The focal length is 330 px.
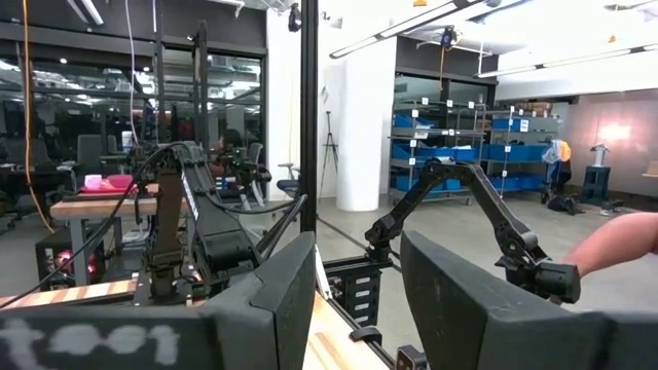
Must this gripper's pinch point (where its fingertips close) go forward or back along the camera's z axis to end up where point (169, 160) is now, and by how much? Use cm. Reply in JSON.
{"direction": "forward", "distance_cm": 47.3}

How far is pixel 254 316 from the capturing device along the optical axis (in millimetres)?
57

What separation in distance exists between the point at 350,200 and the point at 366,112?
1.286 meters

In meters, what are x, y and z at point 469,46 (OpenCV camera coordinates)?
(2.293, -2.358, 5.490)

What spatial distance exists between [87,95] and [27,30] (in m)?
0.785

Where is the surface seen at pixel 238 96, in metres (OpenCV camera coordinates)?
(-1.333, -1.326, 4.757)

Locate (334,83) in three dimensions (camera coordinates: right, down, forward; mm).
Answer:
(51, -1541, 4887)

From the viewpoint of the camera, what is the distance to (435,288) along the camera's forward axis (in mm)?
79

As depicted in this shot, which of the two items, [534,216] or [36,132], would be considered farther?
[534,216]

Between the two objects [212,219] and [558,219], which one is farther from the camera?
[558,219]

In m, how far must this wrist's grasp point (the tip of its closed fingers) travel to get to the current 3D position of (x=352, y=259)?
0.952

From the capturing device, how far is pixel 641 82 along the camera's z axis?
180.10 inches

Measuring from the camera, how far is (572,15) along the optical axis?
4.309m

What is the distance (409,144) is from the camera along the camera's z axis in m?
5.217

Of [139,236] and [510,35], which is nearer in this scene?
[139,236]

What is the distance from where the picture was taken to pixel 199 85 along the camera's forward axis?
2294 millimetres

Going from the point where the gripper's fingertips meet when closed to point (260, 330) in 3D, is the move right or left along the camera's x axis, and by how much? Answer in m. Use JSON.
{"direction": "left", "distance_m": 0.020}

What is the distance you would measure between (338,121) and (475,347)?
16.103 ft

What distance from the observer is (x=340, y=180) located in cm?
489.9

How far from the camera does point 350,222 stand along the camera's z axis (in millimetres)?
4322

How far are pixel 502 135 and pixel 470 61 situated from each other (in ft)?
4.599

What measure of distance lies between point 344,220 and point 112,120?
3.023 metres

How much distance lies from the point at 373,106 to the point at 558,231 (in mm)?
2878

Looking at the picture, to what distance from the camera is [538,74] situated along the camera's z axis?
5.462 metres

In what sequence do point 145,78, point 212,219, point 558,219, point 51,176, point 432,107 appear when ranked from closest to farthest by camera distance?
1. point 212,219
2. point 51,176
3. point 145,78
4. point 558,219
5. point 432,107

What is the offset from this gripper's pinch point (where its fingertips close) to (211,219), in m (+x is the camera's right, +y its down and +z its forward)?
(-0.185, 0.026, 0.377)

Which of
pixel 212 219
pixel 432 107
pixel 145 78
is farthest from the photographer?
pixel 432 107
